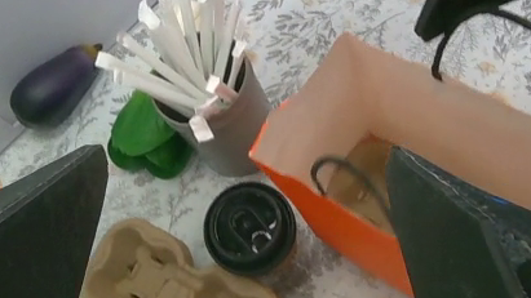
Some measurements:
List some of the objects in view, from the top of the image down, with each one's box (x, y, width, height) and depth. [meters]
- white paper straw: [213, 0, 27, 80], 0.497 m
- white paper straw: [121, 34, 82, 63], 0.476 m
- white paper straw: [226, 40, 21, 49], 0.438 m
- purple eggplant: [10, 44, 92, 85], 0.669 m
- white paper straw: [94, 52, 31, 19], 0.461 m
- gray cup: [154, 59, 117, 118], 0.507 m
- white paper straw: [115, 70, 85, 44], 0.485 m
- white paper straw: [207, 75, 31, 28], 0.428 m
- white paper straw: [195, 95, 25, 24], 0.427 m
- white paper straw: [189, 115, 25, 28], 0.437 m

